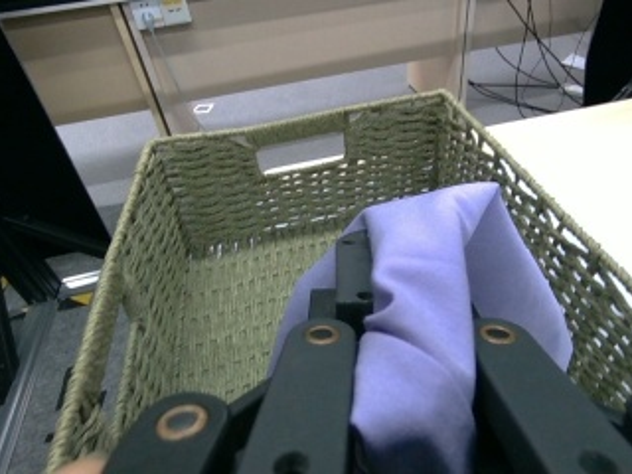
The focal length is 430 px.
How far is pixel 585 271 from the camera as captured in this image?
212mm

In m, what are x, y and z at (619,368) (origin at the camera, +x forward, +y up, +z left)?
(0.202, -0.066, -0.152)

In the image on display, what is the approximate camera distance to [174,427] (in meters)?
0.059

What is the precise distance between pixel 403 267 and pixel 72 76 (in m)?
1.722

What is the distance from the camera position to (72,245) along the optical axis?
1292 mm

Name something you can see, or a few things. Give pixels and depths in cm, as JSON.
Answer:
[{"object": "cloth", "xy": [433, 305], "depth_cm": 7.5}]

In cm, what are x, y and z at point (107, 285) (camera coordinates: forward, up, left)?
(23.6, -2.6, 11.0)

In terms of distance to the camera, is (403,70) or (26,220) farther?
(403,70)

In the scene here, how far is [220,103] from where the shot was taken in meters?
2.379

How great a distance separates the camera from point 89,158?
208.5cm

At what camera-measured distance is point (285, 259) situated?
39.6cm

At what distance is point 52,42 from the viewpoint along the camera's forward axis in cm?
141.5

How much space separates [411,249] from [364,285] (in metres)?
0.012

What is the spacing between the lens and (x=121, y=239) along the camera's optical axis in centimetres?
26.8

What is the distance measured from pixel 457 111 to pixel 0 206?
4.141 ft

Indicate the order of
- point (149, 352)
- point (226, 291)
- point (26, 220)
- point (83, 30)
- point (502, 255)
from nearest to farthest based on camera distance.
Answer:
1. point (502, 255)
2. point (149, 352)
3. point (226, 291)
4. point (26, 220)
5. point (83, 30)

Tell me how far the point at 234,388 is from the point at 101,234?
46.82 inches

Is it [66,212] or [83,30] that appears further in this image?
[83,30]
